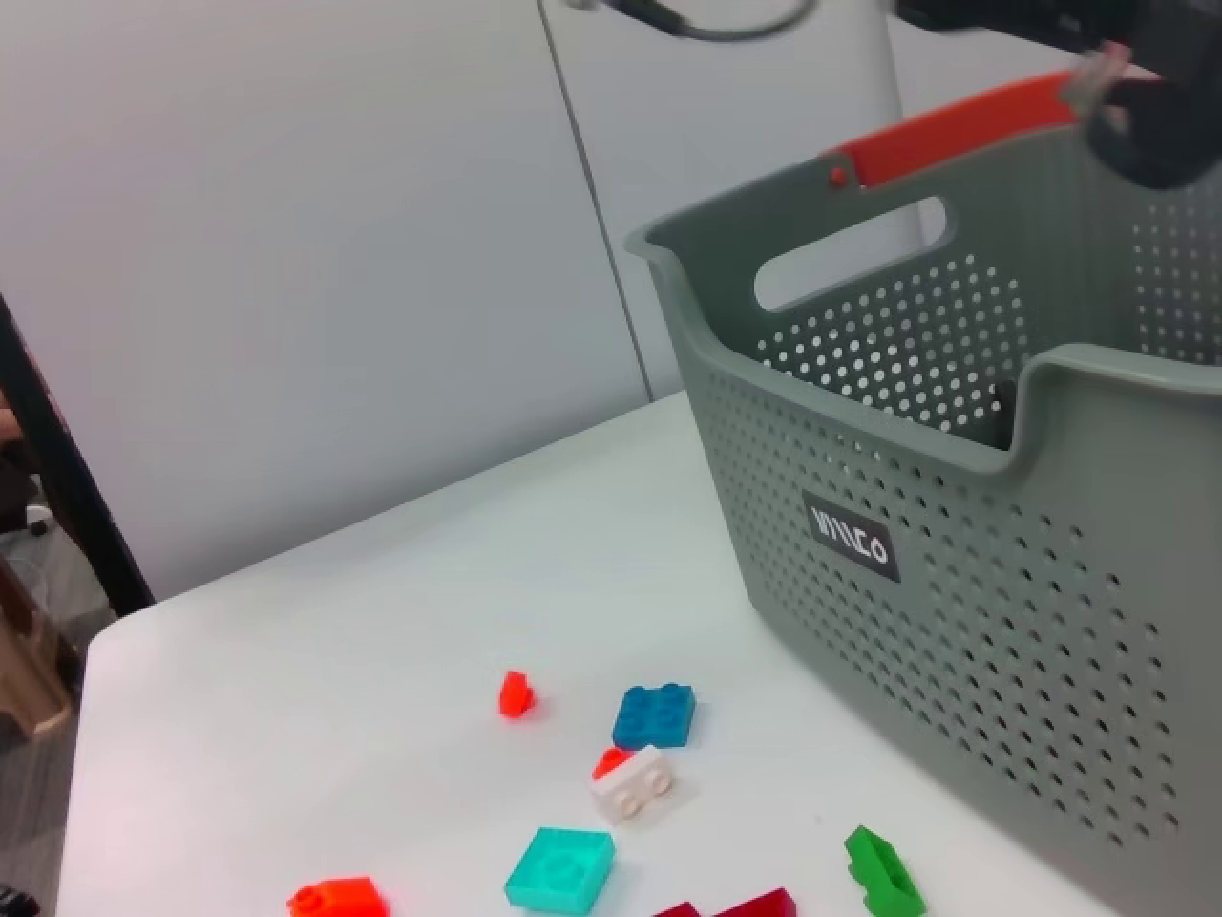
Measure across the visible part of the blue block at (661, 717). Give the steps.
Real size: about 3.3 cm
Endpoints: (617, 717), (692, 717)
Size in the image = 692 - 617 = 75 px
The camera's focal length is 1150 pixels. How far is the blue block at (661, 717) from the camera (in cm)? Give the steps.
Depth = focal length * real size / size in the image = 1150 * 3.3 / 75 = 50.6 cm
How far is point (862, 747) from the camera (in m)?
0.460
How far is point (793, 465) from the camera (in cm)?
42.4
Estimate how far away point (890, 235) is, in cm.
91.6
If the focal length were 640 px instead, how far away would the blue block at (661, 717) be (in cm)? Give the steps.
Depth = focal length * real size / size in the image = 640 * 3.3 / 75 = 28.2 cm
